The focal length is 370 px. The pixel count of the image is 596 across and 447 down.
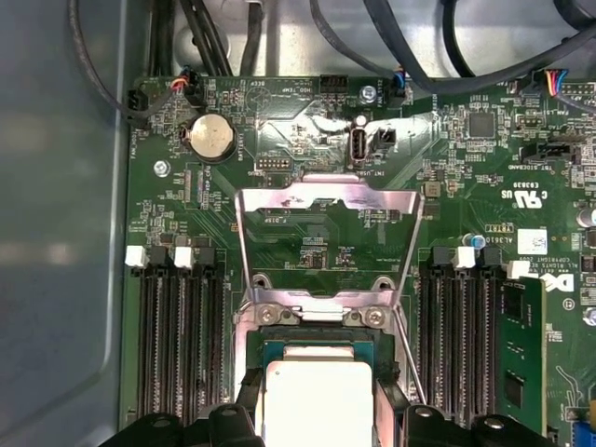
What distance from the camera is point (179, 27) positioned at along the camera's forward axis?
19.1 centimetres

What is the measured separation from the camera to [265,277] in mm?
166

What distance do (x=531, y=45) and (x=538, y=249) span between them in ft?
0.339

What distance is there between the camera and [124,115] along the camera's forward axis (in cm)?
16.1

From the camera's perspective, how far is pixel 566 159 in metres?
0.166

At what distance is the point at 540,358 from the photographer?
5.17 inches

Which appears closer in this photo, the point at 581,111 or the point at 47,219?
the point at 47,219

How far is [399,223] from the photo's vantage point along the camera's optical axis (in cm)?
16.7

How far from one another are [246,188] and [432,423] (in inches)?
4.56

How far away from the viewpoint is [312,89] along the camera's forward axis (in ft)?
0.561

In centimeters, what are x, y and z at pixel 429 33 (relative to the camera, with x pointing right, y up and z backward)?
(6.7, 9.8, -18.5)

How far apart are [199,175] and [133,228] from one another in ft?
0.129

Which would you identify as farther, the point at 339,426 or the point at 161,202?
the point at 161,202

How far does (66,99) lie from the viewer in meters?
0.131

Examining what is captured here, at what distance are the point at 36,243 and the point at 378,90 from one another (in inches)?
5.86

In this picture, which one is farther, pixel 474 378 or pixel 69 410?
pixel 474 378

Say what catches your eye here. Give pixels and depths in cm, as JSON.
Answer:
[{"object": "load plate", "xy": [326, 200], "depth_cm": 16.9}, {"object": "cpu", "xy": [317, 396], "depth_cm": 14.6}]

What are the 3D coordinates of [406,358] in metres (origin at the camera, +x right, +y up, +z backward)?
(0.048, -0.057, -0.162)
